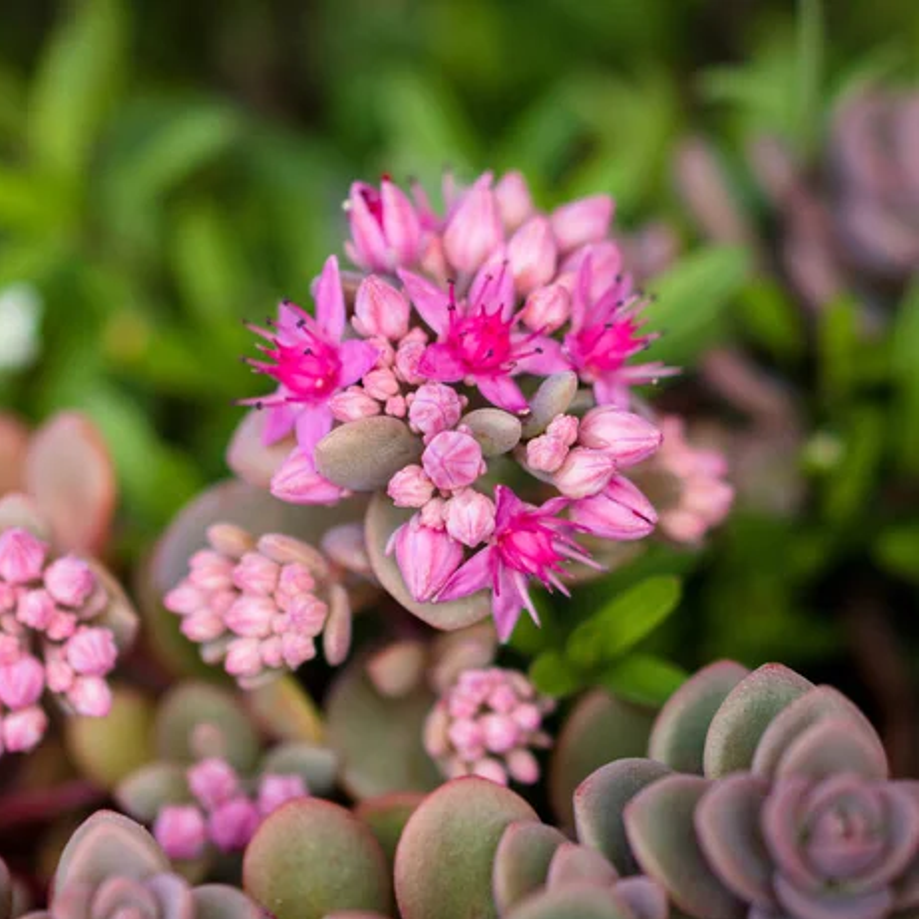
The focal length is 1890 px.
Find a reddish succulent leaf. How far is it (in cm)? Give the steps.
Position in the image: (72, 482)
Opposite edges: (58, 414), (88, 551)
Size in pixels = √((88 - 58)² + (551 - 414)²) = 140 px
Actual size ≈ 1.4 cm
Distance from the camera = focal length × actual size / size in pixels = 1890 × 1.4 / 140 = 18.9 cm
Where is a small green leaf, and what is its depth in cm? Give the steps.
Position in the image: (623, 621)
Opposite edges: (571, 659), (679, 581)
Size in pixels = √((679 - 571)² + (659 - 581)²) = 133 px
Actual size ≈ 1.2 cm
Distance from the camera = focal length × actual size / size in pixels = 1890 × 1.2 / 133 = 17.1 cm
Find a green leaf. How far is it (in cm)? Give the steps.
Position in the image: (695, 301)
Opposite edges: (655, 359), (733, 245)
Size in pixels = √((733 - 655)² + (359 - 245)²) = 138 px
Actual size ≈ 1.4 cm
Distance from the camera = focal length × actual size / size in pixels = 1890 × 1.4 / 138 = 19.2 cm
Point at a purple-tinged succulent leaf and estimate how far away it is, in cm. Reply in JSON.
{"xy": [454, 854], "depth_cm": 15.8}
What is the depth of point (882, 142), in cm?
21.2
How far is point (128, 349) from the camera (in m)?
0.221
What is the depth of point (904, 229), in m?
0.207
